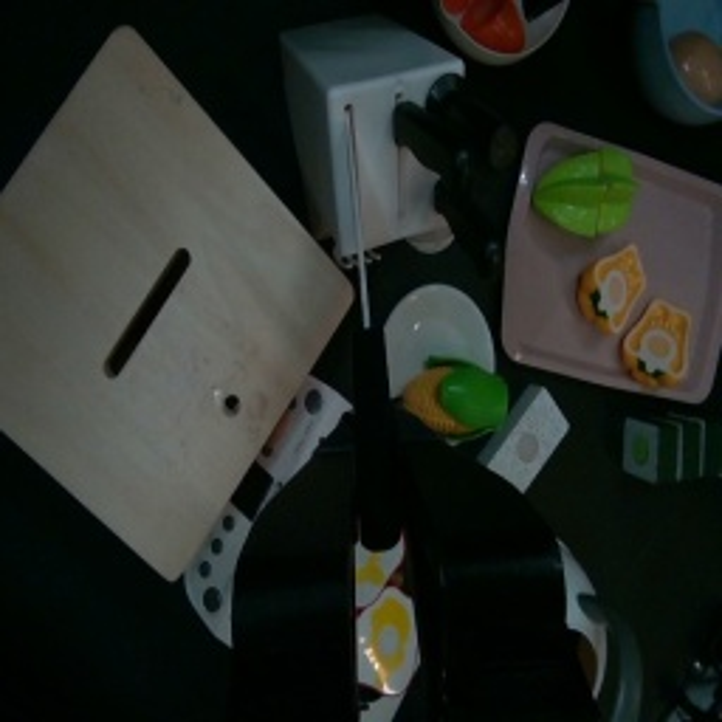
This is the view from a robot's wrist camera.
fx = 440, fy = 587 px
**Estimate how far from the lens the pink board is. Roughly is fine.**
around 14 in

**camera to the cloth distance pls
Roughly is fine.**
I'd need a view that shows the cloth, and this one doesn't.

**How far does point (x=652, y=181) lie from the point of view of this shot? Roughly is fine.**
around 15 in

